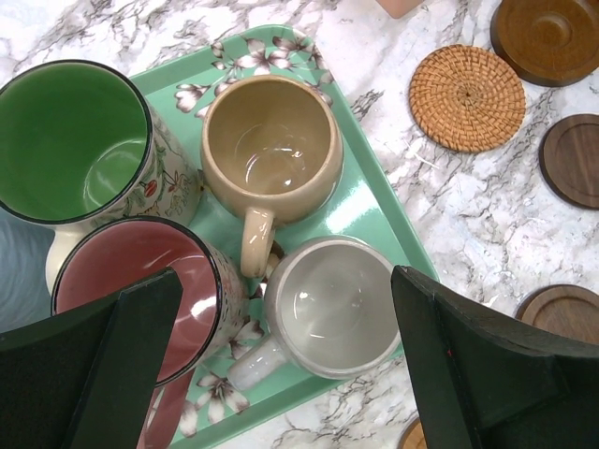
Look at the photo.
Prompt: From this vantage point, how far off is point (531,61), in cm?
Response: 33.6

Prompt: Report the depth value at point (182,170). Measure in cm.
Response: 26.0

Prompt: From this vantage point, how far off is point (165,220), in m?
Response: 0.190

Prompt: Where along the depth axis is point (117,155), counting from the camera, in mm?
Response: 306

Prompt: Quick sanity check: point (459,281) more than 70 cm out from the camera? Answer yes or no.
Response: No.

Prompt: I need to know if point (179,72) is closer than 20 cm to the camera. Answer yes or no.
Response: No.

